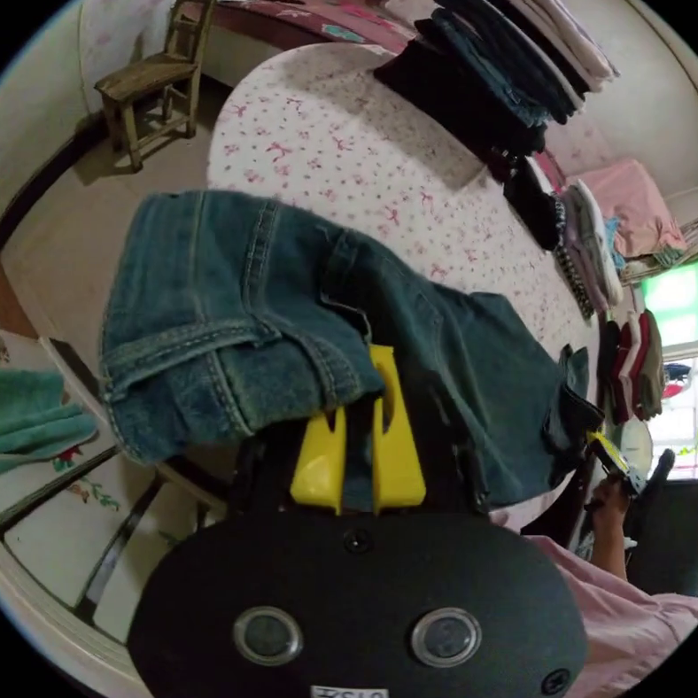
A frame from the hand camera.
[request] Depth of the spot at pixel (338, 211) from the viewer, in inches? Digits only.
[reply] 9.4
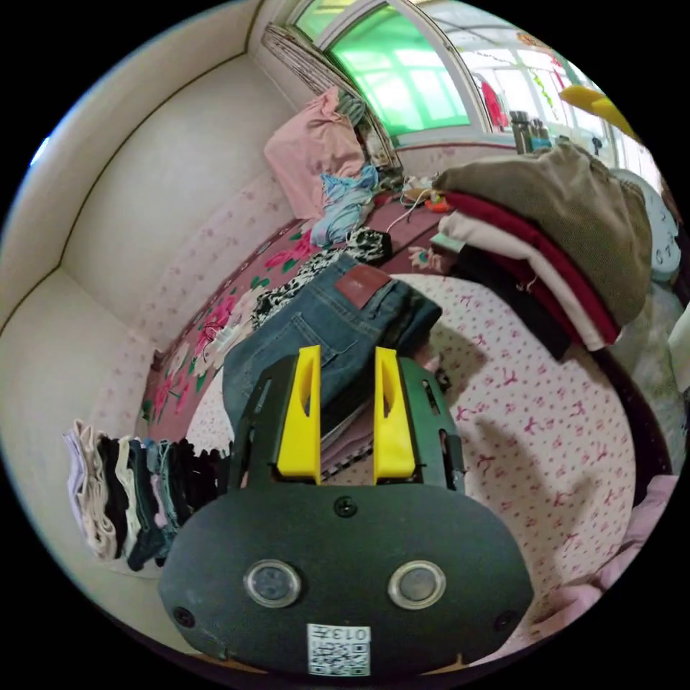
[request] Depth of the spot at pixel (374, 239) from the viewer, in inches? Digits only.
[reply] 23.6
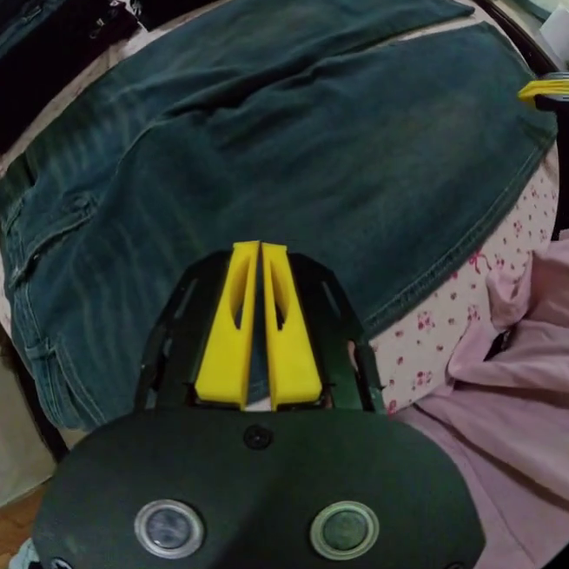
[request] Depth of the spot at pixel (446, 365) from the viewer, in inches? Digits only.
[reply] 8.0
